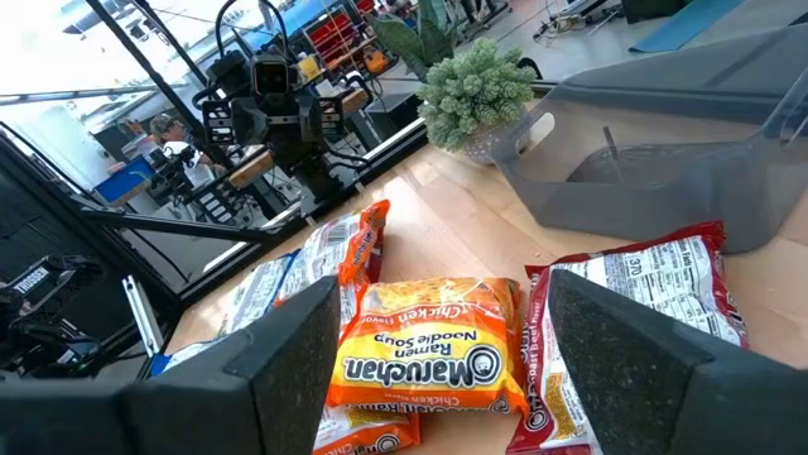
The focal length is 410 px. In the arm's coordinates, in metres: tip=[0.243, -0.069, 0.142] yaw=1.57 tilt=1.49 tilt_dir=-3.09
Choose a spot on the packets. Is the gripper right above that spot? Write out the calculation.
Packets: pixel (429, 348)
Going straight down, the gripper lands: below the picture
Error right in the picture ≈ -0.054 m
Error up in the picture ≈ 0.109 m
Picture right, in the arm's axes = (cos(yaw), sin(yaw)) = (cos(1.57), sin(1.57)) = (0.001, 1.000)
Picture up, in the arm's axes = (-sin(yaw), cos(yaw)) = (-1.000, 0.001)
Move = error right × picture right + error up × picture up = -0.054 × (0.001, 1.000) + 0.109 × (-1.000, 0.001) = (-0.109, -0.054) m
Target = tip + move = (0.243, -0.069) + (-0.109, -0.054) = (0.134, -0.123) m
Distance to move = √((-0.109)² + (-0.054)²) = 0.122 m
Lined up (within 0.02 m)? 0.122 ≥ 0.02, so no
